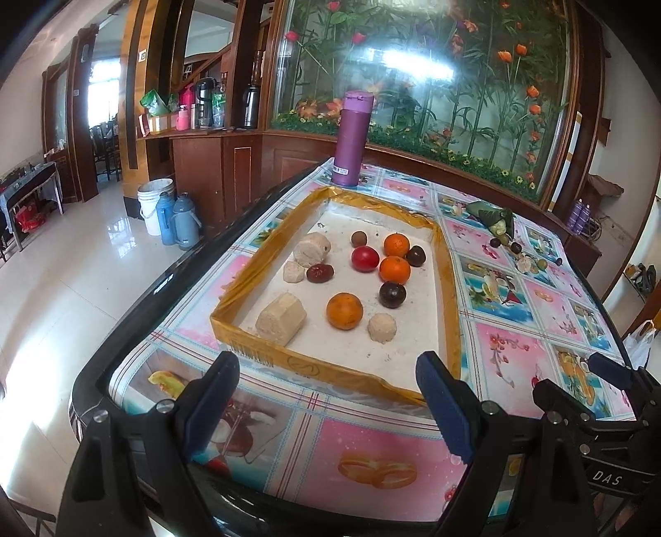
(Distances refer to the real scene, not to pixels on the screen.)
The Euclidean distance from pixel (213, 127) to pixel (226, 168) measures 0.334 metres.
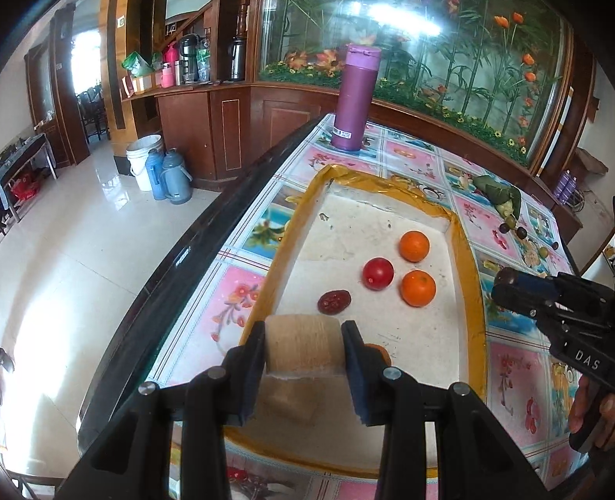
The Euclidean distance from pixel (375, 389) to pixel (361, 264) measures 0.179 metres.
